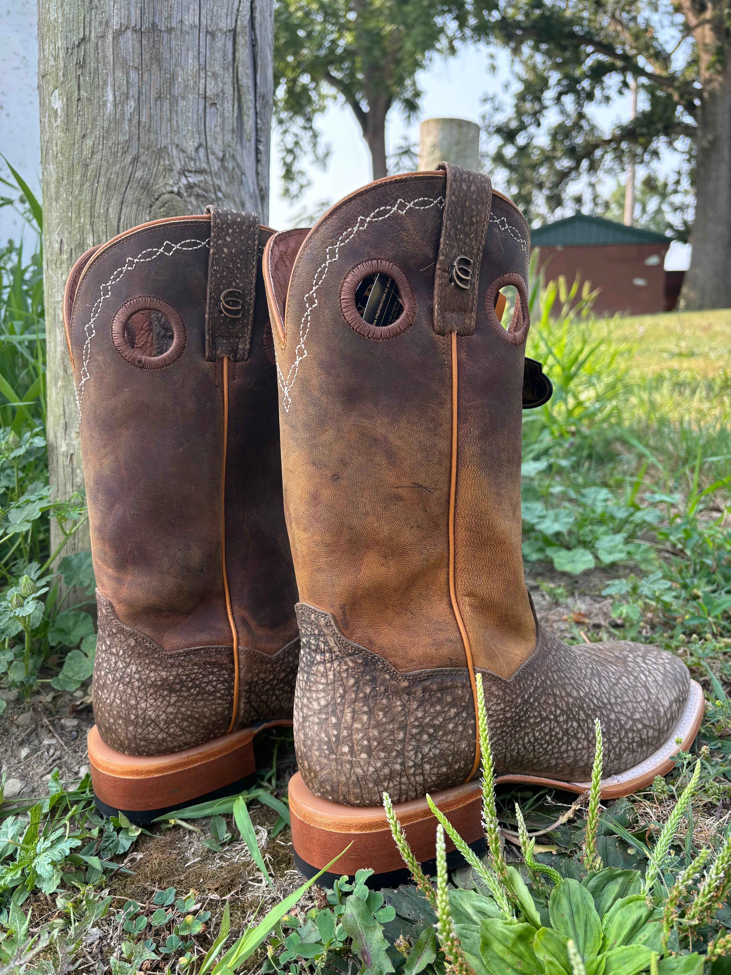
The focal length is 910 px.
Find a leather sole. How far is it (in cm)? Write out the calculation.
Location: (456, 803)
Endpoints: (295, 853), (690, 745)
Apparent span = √((690 − 295)² + (853 − 745)²) = 409 px
True span ≈ 20.1 cm
Distance = focal length × true span / apparent span = 910 × 20.1 / 409 = 44.7 cm
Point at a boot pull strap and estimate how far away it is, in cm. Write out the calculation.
Location: (461, 251)
Endpoints: (453, 331), (469, 171)
Apparent span = √((469 − 453)² + (331 − 171)²) = 161 px
True span ≈ 7.7 cm
Distance = focal length × true span / apparent span = 910 × 7.7 / 161 = 43.5 cm
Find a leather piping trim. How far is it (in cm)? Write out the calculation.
Location: (453, 589)
Endpoints: (453, 331), (469, 780)
Apparent span = √((469 − 453)² + (780 − 331)²) = 449 px
True span ≈ 22.5 cm
Distance = focal length × true span / apparent span = 910 × 22.5 / 449 = 45.6 cm
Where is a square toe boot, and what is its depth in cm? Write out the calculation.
Location: (430, 534)
Endpoints: (376, 183), (474, 841)
Apparent span = √((474 − 376)² + (841 − 183)²) = 665 px
True span ≈ 33.0 cm
Distance = focal length × true span / apparent span = 910 × 33.0 / 665 = 45.2 cm
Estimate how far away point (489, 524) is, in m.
0.47
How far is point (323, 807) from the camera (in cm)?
44.8
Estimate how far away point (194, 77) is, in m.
0.60
